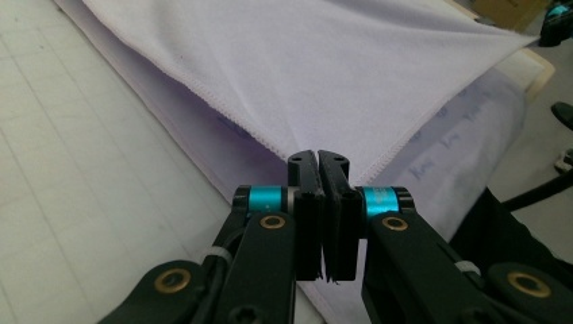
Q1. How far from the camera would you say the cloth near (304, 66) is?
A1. Estimated at 22.8 cm.

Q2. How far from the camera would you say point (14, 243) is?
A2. Estimated at 11.7 cm.

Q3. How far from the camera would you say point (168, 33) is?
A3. Estimated at 20.9 cm.

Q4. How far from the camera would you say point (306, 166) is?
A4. Estimated at 9.7 cm.

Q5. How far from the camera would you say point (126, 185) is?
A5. Estimated at 14.3 cm.

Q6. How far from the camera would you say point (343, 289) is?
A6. Estimated at 14.0 cm.

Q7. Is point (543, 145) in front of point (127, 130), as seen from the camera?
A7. No

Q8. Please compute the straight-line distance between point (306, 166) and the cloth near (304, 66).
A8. Straight line: 15.2 cm.

